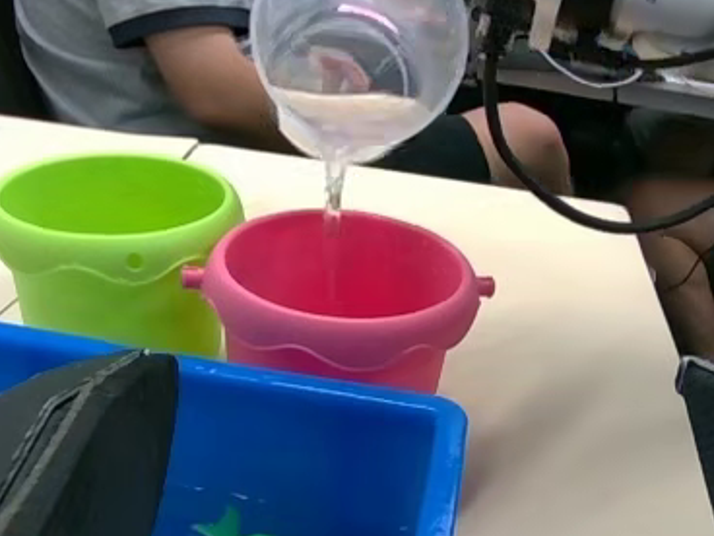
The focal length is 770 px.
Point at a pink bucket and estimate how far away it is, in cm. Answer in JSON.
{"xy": [373, 321], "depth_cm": 28.3}
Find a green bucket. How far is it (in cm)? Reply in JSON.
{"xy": [76, 253], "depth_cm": 31.4}
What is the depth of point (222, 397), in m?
0.263
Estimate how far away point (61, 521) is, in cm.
6.1
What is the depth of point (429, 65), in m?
0.301
